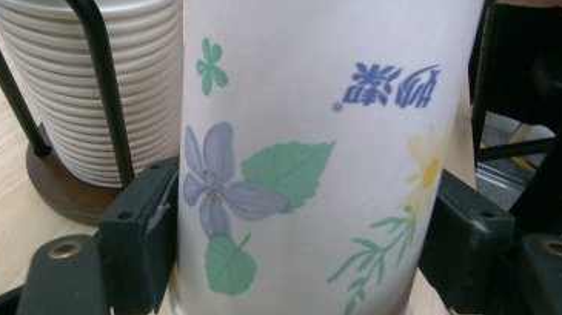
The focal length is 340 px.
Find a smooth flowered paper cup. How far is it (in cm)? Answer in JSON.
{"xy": [325, 54], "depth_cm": 4.3}
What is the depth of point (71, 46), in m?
0.116
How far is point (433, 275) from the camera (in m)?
0.072
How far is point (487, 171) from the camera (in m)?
1.199
